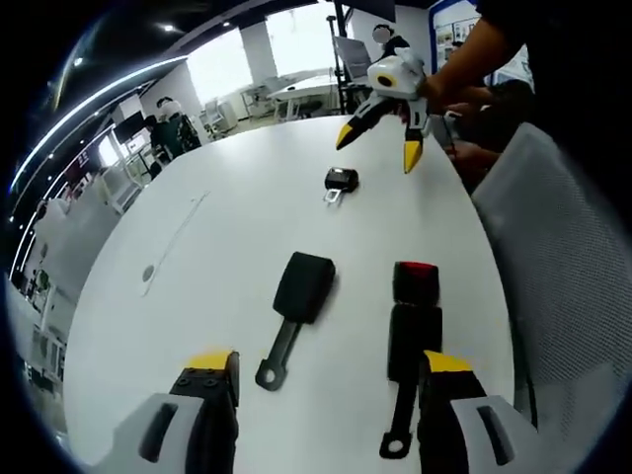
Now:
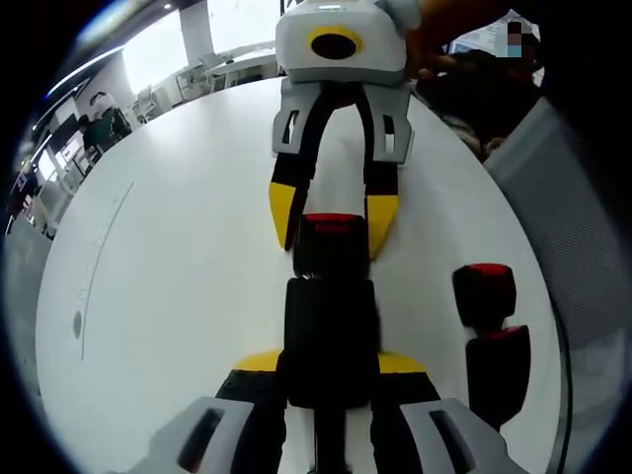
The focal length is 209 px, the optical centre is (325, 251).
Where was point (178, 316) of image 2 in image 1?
[237, 264]
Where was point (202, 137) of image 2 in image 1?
[267, 162]
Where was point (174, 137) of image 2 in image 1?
[245, 158]
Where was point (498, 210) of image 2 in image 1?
[470, 226]
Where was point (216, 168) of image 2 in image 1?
[275, 186]
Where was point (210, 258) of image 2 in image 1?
[264, 236]
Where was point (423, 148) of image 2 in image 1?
[418, 180]
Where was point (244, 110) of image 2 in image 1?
[298, 144]
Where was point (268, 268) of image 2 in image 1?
[293, 244]
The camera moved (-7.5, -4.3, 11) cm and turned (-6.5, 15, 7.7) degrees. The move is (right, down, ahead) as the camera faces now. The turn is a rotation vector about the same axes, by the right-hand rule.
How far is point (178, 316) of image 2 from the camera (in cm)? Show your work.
Same point in image 1: (237, 264)
Lens distortion: too large to triangulate
Estimated depth: about 13.3 cm
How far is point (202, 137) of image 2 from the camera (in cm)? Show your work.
Same point in image 1: (267, 162)
Lens distortion: too large to triangulate
Estimated depth: about 26.7 cm
